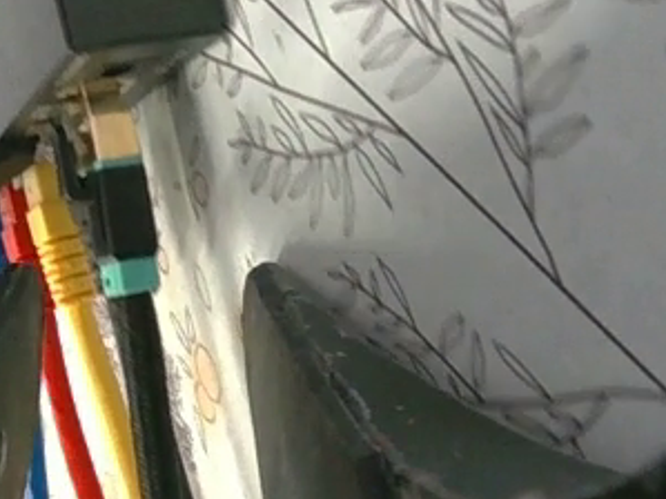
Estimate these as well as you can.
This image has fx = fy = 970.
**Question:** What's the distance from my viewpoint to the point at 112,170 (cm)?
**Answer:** 15.9

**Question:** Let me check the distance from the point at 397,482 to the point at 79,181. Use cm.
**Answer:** 11.5

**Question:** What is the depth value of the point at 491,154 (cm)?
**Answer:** 10.5

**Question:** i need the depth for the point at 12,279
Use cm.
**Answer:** 12.5

